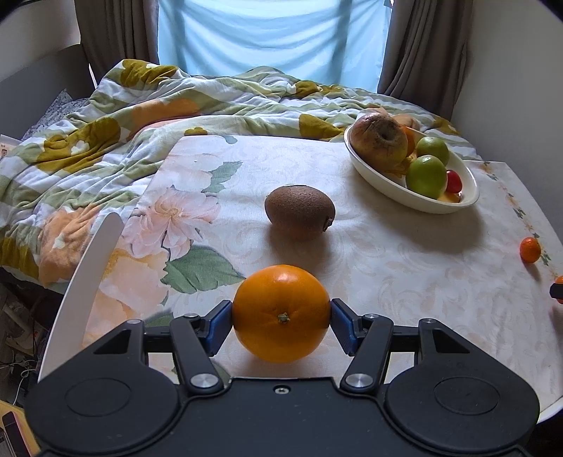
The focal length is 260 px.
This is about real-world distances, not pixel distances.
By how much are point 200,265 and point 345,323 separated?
0.457ft

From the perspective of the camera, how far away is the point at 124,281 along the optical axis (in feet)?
0.626

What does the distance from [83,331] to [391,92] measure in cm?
158.5

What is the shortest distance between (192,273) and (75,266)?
0.443m

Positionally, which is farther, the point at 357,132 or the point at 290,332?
the point at 357,132

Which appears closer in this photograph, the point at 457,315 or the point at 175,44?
the point at 457,315

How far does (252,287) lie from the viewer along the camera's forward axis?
131 millimetres

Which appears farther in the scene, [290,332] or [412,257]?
[412,257]

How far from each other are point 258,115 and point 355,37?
0.977 metres

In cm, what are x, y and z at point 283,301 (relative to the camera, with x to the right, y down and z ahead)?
(0.1, 2.7, 12.3)

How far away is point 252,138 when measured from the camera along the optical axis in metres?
0.351

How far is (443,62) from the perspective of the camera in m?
0.960

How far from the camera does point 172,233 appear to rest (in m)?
0.229

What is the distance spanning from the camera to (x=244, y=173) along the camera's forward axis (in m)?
0.293

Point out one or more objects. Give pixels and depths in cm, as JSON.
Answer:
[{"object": "worktop", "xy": [405, 267], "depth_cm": 22.2}, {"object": "big orange", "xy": [282, 313], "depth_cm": 12.2}, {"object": "cream oval bowl", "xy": [415, 197], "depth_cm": 23.9}, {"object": "kiwi", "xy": [299, 213], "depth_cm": 21.0}]

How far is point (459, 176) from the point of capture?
308mm

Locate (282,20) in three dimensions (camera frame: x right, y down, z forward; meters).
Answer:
(-0.002, -1.213, 1.019)

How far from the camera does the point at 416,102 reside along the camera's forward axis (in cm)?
119.5
